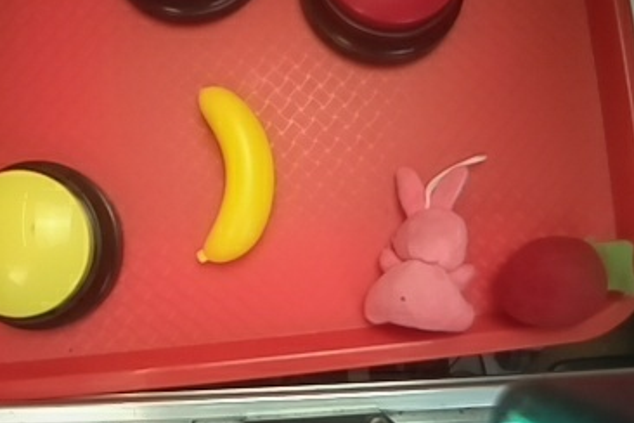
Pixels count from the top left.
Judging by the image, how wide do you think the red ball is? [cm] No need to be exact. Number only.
6
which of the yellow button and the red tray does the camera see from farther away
red tray
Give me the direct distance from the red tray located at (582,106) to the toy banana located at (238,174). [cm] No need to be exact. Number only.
19
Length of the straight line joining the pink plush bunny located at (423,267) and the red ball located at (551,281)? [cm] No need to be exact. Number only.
6
